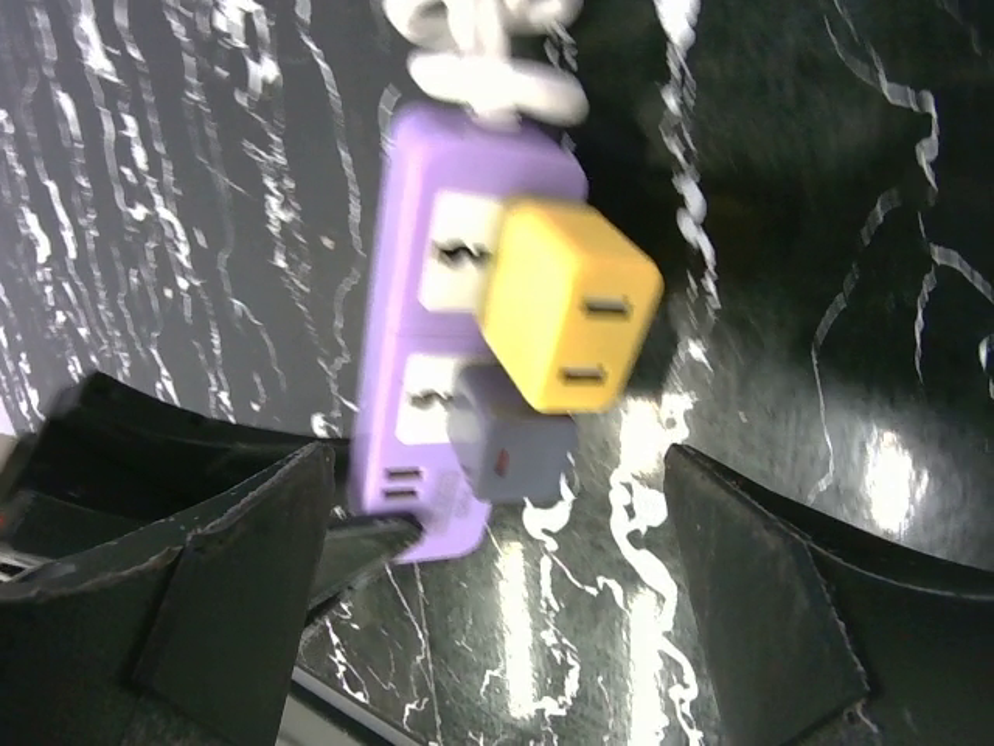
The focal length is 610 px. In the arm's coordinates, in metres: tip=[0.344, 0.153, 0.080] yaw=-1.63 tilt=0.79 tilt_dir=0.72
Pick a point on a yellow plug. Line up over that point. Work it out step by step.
Yellow plug: pixel (570, 302)
Spot straight below the gripper: (557, 419)
Offset right in the image ≈ 0.016 m
Offset up in the image ≈ 0.040 m
Image right, in the arm's axes = (cos(yaw), sin(yaw)) = (cos(-1.63), sin(-1.63)) = (-0.059, -0.998)
Image up, in the arm's axes = (-sin(yaw), cos(yaw)) = (0.998, -0.059)
Move = offset right × image right + offset up × image up = 0.016 × (-0.059, -0.998) + 0.040 × (0.998, -0.059) = (0.039, -0.018) m
New position = tip + move = (0.344, 0.153) + (0.039, -0.018) = (0.383, 0.135) m
Length of the move = √(0.039² + (-0.018)²) = 0.043 m
Lined up before moving (within 0.02 m)? 0.043 ≥ 0.02, so no
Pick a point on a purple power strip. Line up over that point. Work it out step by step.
Purple power strip: pixel (454, 170)
Spot straight below the gripper: (557, 419)
Offset right in the image ≈ -0.021 m
Offset up in the image ≈ 0.067 m
Image right, in the arm's axes = (cos(yaw), sin(yaw)) = (cos(-1.63), sin(-1.63)) = (-0.059, -0.998)
Image up, in the arm's axes = (-sin(yaw), cos(yaw)) = (0.998, -0.059)
Move = offset right × image right + offset up × image up = -0.021 × (-0.059, -0.998) + 0.067 × (0.998, -0.059) = (0.068, 0.017) m
New position = tip + move = (0.344, 0.153) + (0.068, 0.017) = (0.412, 0.170) m
Length of the move = √(0.068² + 0.017²) = 0.070 m
Lined up before moving (within 0.02 m)? 0.070 ≥ 0.02, so no
